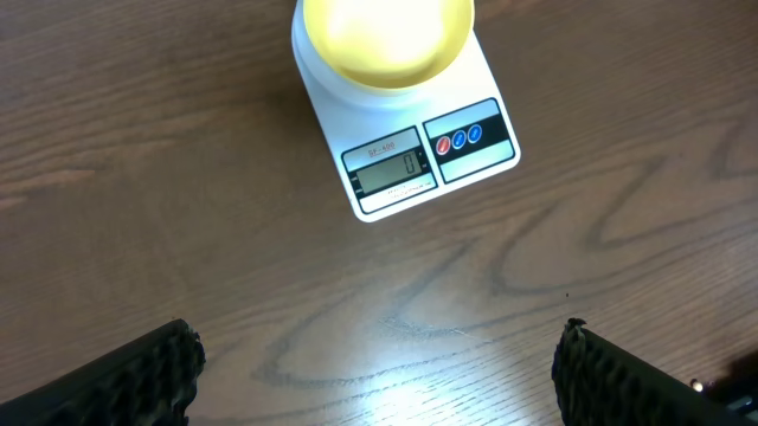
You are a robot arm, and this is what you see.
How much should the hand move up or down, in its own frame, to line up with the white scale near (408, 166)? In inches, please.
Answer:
Down: 1.3 in.
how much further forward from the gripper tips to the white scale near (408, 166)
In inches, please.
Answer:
9.3 in.
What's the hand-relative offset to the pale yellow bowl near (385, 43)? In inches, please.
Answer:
Right: 0.1 in / up: 2.3 in / forward: 10.3 in.
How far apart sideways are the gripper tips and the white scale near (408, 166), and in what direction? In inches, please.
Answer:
Right: 0.9 in.
